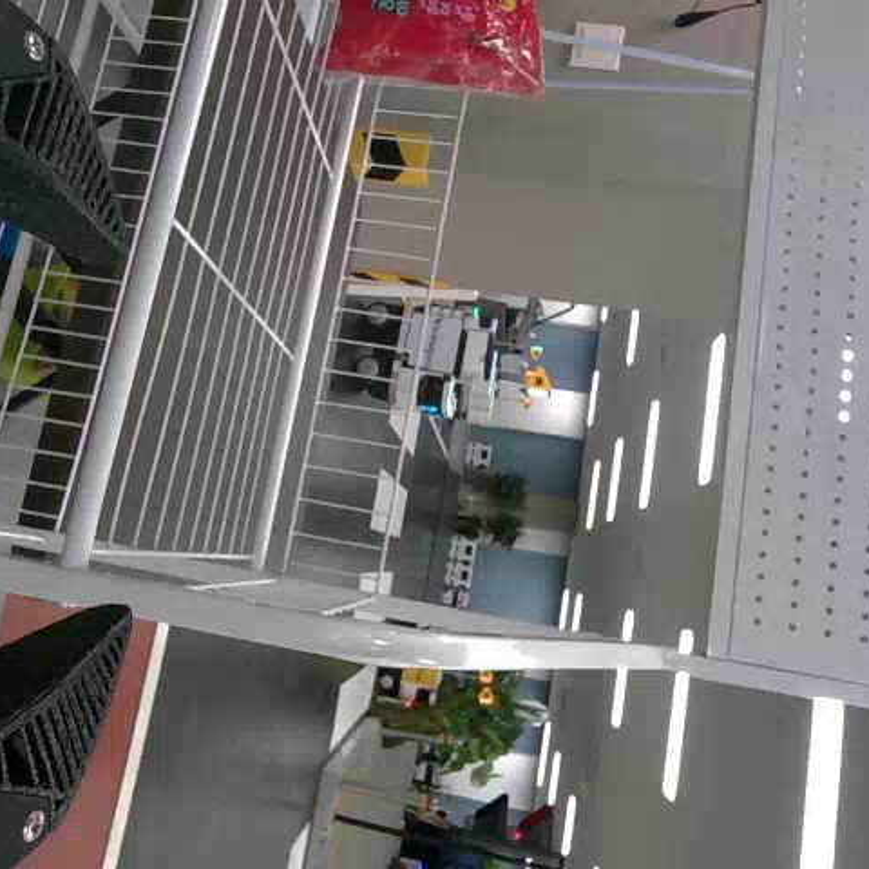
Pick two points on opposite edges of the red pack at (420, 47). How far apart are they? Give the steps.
Real span ≈ 16.0 cm
Endpoints: (330, 47), (540, 47)
Apparent span = 540 - 330 = 210 px
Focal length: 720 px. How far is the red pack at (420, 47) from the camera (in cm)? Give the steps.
Distance from the camera = focal length · real span / apparent span = 720 · 16.0 / 210 = 54.9 cm
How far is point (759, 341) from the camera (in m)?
0.551
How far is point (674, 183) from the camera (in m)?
1.642
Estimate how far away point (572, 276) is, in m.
2.215
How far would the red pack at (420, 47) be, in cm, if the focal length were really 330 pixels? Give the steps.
Distance from the camera = focal length · real span / apparent span = 330 · 16.0 / 210 = 25.1 cm
